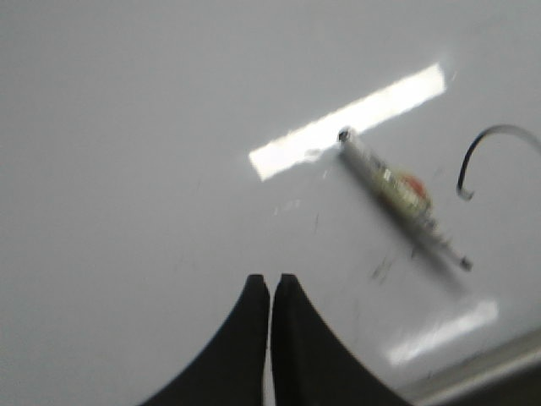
Distance from camera to the point at (x=443, y=60): does it exceed 200 mm? Yes or no?
=> Yes
Determine whether the point at (x=120, y=309) is positioned at a distance of less than 370 mm from the camera. Yes or no?
=> Yes
I want to know how far the point at (x=225, y=359) is from the camera.
=> 73 mm
Would you say the point at (x=485, y=172) sits under 500 mm away from the camera? Yes or no?
=> Yes
Is distance camera to the point at (x=139, y=143) smaller than 800 mm? Yes or no?
=> Yes
